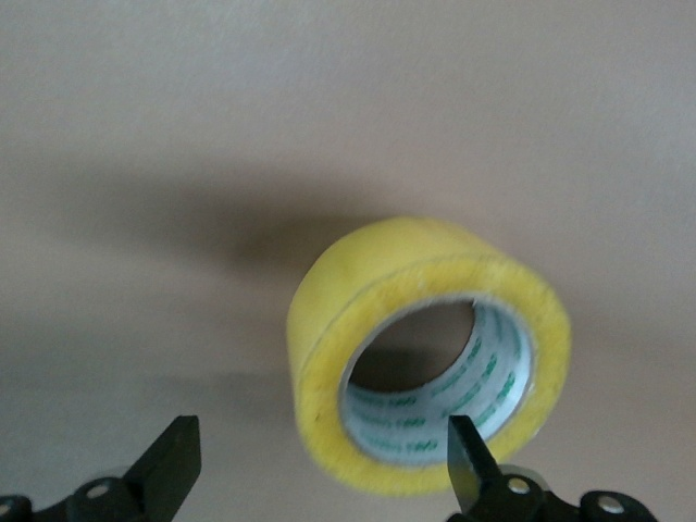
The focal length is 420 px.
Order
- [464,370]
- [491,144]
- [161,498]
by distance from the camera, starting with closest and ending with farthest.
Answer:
[161,498]
[491,144]
[464,370]

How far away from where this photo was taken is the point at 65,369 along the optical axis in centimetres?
17.1

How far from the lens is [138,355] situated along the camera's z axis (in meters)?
0.17

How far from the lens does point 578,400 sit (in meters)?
0.24

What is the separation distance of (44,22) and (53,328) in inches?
4.25

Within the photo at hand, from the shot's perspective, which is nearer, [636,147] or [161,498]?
[161,498]

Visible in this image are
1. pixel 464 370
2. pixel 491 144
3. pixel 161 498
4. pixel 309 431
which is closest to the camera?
pixel 161 498

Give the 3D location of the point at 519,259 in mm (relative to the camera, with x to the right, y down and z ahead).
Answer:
(79, -3, 198)

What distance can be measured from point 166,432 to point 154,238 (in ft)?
0.23

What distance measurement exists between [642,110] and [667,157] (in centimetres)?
2.8

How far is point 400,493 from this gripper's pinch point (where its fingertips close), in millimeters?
44

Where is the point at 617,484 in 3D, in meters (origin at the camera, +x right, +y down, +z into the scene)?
(0.175, 0.144, 0.275)

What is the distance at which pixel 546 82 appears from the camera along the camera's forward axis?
0.17 m

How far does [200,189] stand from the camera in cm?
15.7

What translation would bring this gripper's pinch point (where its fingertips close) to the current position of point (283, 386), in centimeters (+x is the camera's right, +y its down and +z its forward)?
(-2.2, -0.6, 3.2)

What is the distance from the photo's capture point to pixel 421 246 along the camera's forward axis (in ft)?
0.49

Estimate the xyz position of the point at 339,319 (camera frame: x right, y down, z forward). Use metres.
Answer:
(-0.004, 0.017, 0.136)

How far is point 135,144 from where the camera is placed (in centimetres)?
14.7

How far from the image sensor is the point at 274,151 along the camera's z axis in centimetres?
15.8

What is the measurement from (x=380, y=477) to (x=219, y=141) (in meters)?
0.14

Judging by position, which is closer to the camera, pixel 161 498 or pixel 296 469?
pixel 161 498

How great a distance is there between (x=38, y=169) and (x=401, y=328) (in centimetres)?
15.5

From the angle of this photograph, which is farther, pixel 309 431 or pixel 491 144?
pixel 491 144

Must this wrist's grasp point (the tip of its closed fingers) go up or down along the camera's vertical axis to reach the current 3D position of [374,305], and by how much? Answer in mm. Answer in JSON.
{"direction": "up", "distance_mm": 50}

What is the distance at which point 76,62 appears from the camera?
0.442ft

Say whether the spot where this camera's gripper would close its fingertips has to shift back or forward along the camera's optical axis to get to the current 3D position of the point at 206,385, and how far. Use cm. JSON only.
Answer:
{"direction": "forward", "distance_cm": 2.3}

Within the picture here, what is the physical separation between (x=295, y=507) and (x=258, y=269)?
5.47 inches
